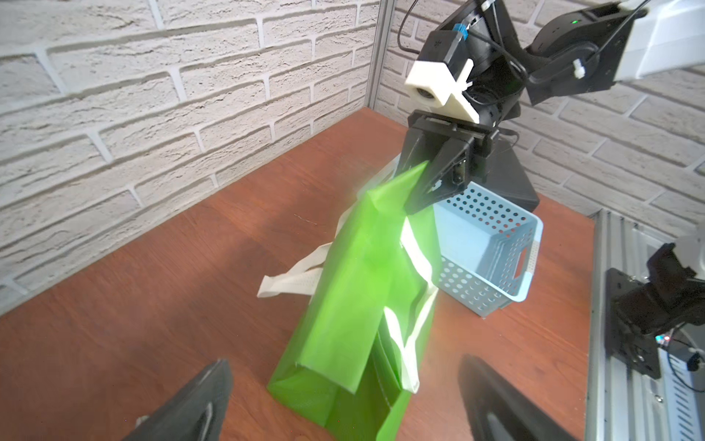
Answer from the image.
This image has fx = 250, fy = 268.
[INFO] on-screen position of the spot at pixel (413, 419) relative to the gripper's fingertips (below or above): below
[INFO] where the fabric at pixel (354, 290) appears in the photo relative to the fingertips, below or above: above
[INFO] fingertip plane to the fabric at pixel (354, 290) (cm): 6
